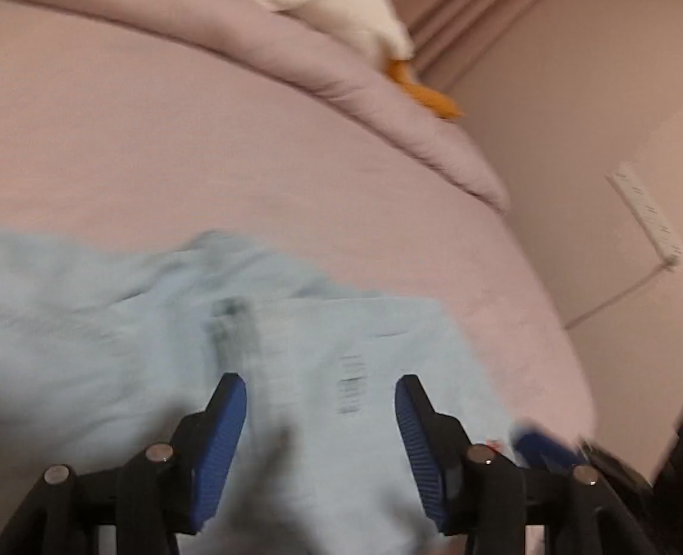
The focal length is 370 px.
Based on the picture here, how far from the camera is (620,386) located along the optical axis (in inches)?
34.48

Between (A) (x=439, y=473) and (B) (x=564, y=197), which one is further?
(B) (x=564, y=197)

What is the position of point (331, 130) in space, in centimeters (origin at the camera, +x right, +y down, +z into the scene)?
(-1.2, -20.0, 47.1)

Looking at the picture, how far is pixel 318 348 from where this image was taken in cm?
21.7

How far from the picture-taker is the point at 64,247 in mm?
123

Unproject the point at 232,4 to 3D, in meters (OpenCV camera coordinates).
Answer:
(-0.141, -0.370, 0.375)

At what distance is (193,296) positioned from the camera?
17.3 cm

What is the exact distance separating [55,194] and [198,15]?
32.9cm

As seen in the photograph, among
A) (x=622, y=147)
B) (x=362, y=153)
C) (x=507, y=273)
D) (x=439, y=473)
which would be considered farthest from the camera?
(x=622, y=147)

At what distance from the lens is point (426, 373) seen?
0.922ft

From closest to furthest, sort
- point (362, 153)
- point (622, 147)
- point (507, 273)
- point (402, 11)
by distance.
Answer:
point (362, 153)
point (507, 273)
point (622, 147)
point (402, 11)

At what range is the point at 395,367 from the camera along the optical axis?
0.263m

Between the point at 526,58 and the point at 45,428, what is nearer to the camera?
the point at 45,428

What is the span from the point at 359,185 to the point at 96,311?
34.3 centimetres

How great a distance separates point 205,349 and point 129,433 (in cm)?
6.0

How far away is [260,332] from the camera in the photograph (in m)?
0.188

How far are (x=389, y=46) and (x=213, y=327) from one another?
722 millimetres

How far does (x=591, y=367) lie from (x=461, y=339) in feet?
3.111

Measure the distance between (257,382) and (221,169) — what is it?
17.8 centimetres

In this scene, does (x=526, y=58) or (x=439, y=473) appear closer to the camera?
(x=439, y=473)

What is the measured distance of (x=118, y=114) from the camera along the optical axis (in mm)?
224

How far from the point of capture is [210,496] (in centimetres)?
7.0

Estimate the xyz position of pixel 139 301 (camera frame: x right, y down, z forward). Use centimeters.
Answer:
(-9.1, 1.0, 14.6)
